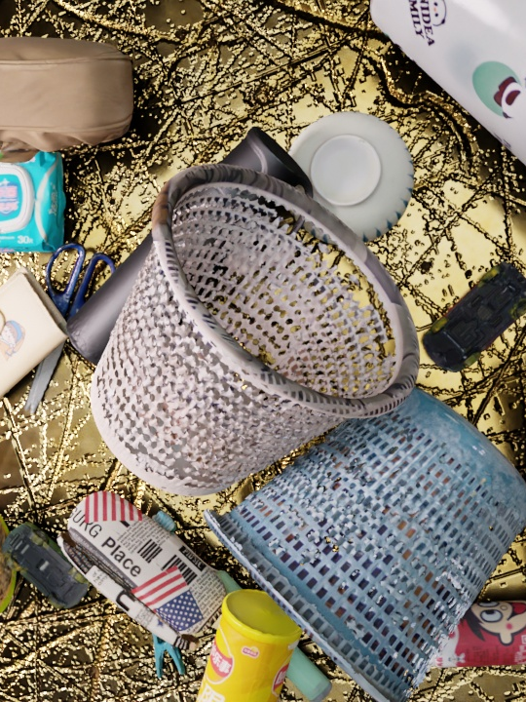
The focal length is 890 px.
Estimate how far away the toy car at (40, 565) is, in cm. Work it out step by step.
Edges: (10, 531), (80, 601)
Real size across the view: about 9.3 cm
Size in the image = sqrt((80 - 10)^2 + (601 - 531)^2) = 99 px
Depth = focal length * real size / size in the image = 890 * 9.3 / 99 = 83.6 cm
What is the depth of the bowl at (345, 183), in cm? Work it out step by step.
Edges: (303, 129), (402, 215)
Real size across the view: about 11.3 cm
Size in the image = sqrt((402 - 303)^2 + (215 - 129)^2) = 131 px
Depth = focal length * real size / size in the image = 890 * 11.3 / 131 = 76.8 cm
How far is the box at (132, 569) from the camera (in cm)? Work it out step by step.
Edges: (73, 509), (215, 619)
Real size across the view: about 16.2 cm
Size in the image = sqrt((215 - 73)^2 + (619 - 509)^2) = 180 px
Depth = focal length * real size / size in the image = 890 * 16.2 / 180 = 80.1 cm
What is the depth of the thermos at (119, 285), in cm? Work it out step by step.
Edges: (287, 153), (83, 357)
Real size across the view: about 24.8 cm
Size in the image = sqrt((287 - 83)^2 + (357 - 153)^2) = 288 px
Depth = focal length * real size / size in the image = 890 * 24.8 / 288 = 76.6 cm
